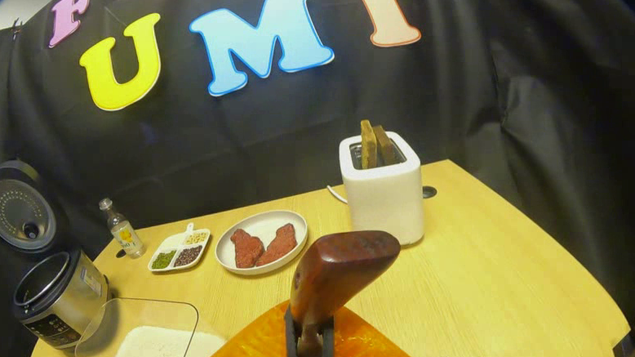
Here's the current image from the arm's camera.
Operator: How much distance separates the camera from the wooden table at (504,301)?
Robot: 24.2 cm
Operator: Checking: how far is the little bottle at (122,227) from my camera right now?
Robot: 53.1 cm
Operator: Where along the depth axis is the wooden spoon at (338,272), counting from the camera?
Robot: 7.6 cm
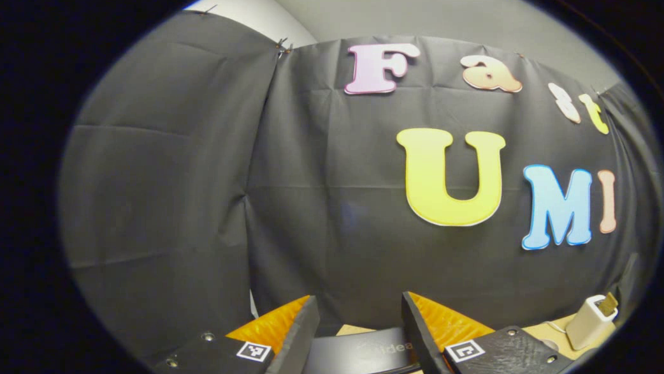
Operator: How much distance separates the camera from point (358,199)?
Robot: 56.0 cm
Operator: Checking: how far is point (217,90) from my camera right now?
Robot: 55.4 cm
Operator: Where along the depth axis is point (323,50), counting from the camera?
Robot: 72.6 cm
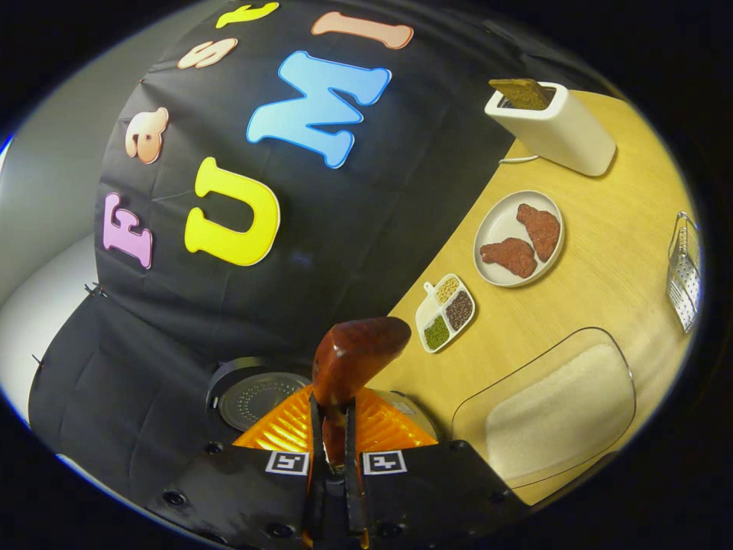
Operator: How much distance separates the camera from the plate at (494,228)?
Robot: 47.1 cm
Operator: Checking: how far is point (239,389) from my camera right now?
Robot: 32.5 cm
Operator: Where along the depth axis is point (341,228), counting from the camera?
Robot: 66.7 cm
